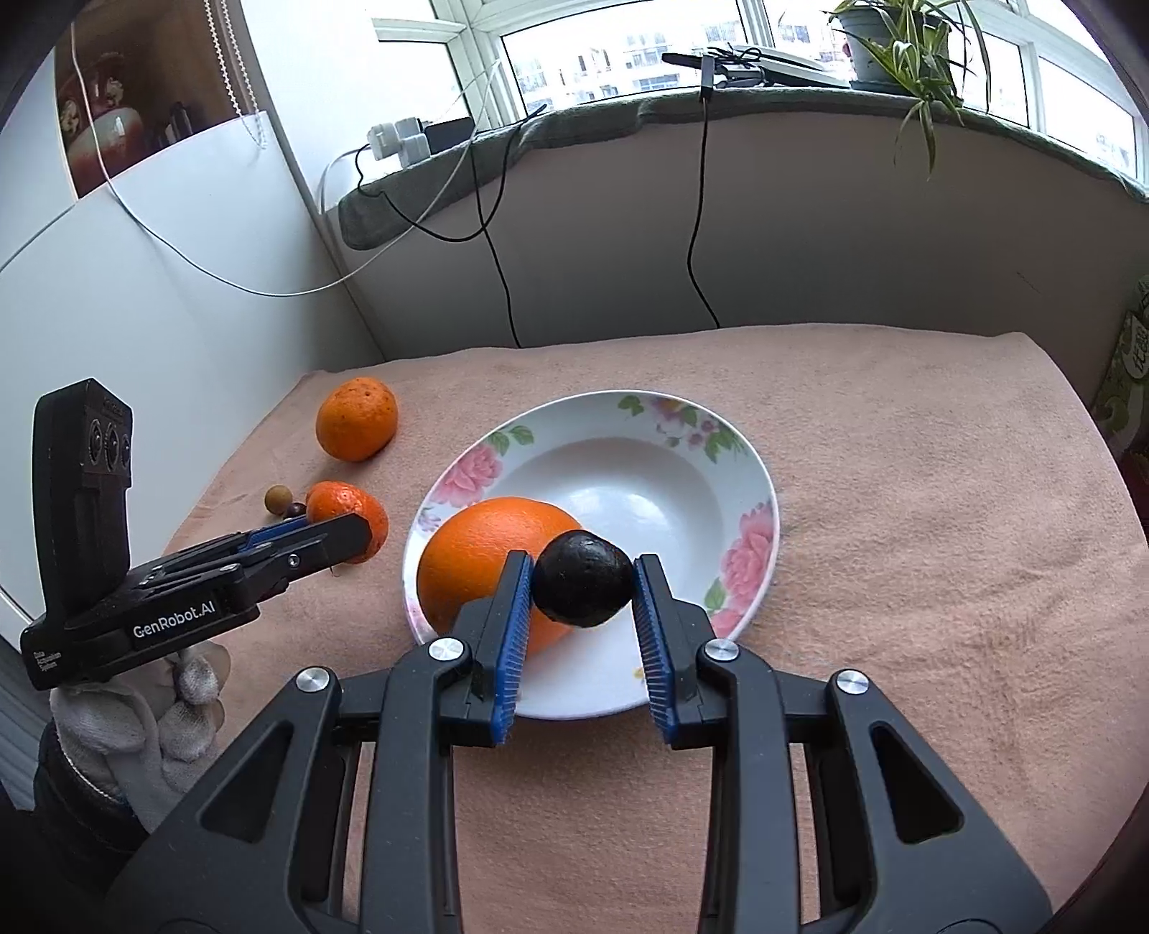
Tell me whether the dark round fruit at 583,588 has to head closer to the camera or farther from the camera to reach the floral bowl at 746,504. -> farther
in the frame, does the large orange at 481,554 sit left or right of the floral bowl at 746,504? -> left
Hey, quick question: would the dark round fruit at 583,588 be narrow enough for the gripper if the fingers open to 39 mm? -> yep
